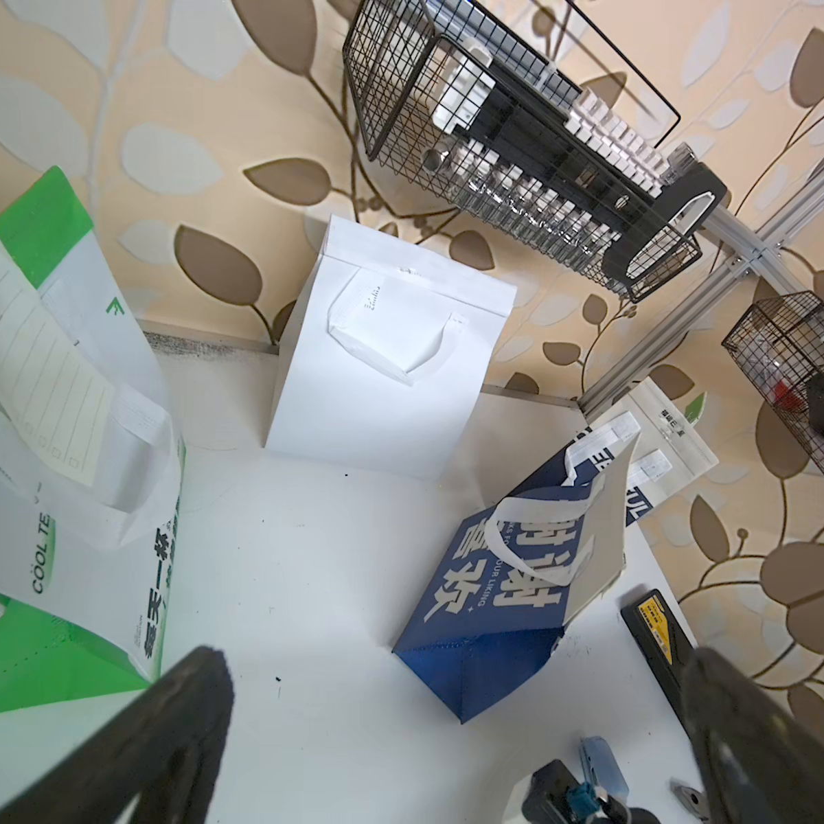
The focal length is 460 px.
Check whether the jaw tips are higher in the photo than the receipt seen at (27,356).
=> No.
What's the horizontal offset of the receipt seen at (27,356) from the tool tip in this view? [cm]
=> That's 21.4 cm left.
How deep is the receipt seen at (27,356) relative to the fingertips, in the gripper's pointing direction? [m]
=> I'd say 0.154 m.
